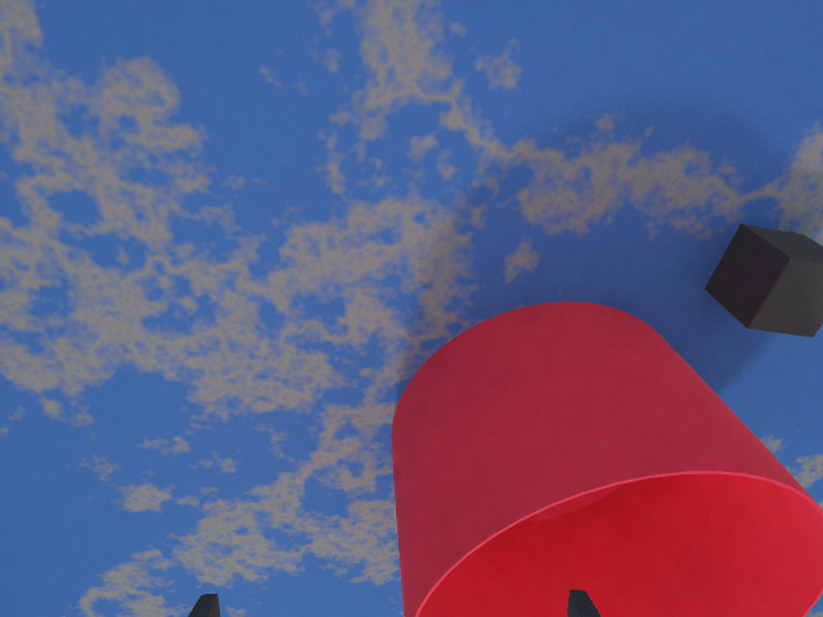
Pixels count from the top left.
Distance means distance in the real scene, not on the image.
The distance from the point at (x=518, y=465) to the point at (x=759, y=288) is 19 centimetres.
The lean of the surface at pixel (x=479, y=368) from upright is 2°.
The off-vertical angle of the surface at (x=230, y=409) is 90°.
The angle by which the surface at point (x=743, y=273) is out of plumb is 0°.
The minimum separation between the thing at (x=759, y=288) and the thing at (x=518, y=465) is 4 centimetres.
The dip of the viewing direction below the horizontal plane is 57°.
